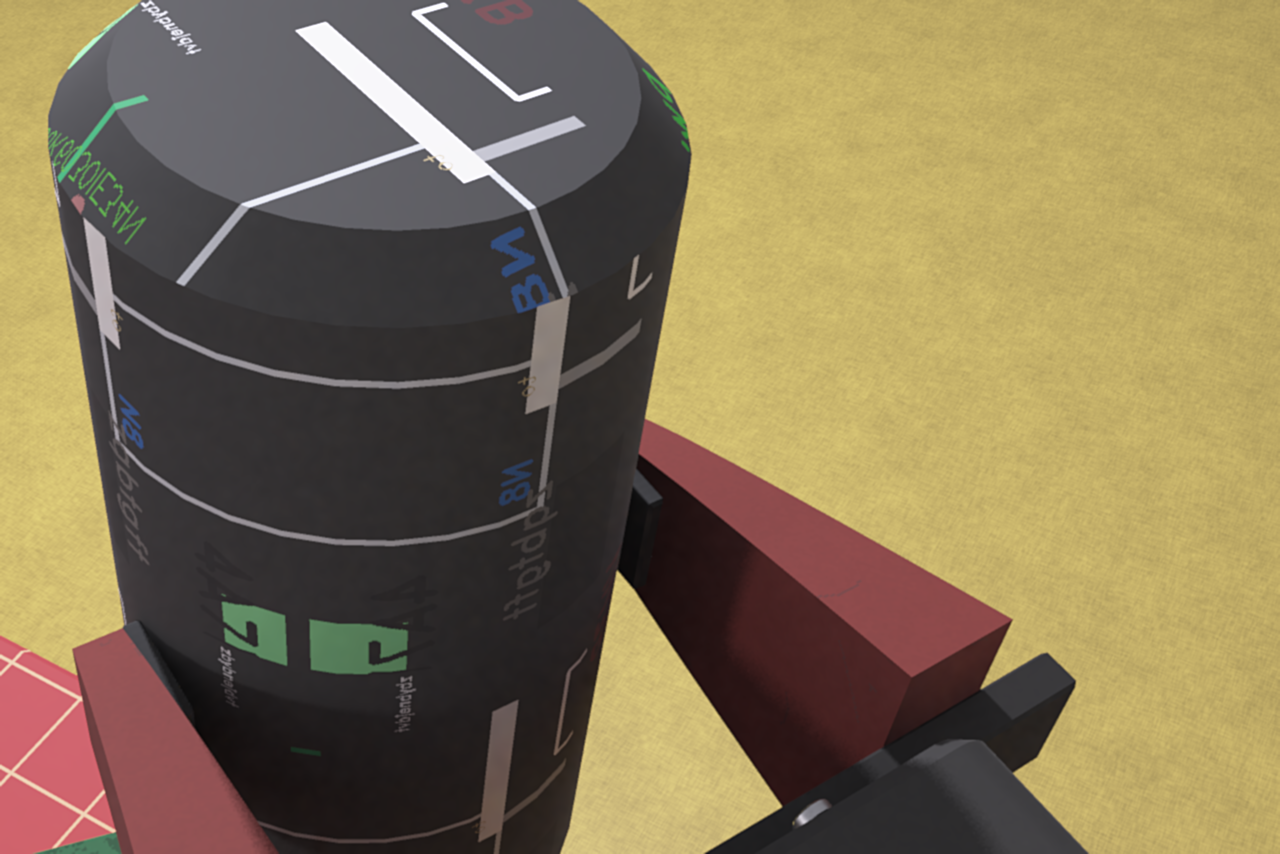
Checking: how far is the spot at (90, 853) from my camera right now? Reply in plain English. The spot at (90, 853) appears at a camera distance of 36.7 cm.
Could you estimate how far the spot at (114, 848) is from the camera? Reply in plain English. Looking through the camera, the spot at (114, 848) is about 36.8 cm away.
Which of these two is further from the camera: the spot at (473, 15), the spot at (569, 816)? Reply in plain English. Of the spot at (473, 15) and the spot at (569, 816), the more distant from the viewpoint is the spot at (569, 816).
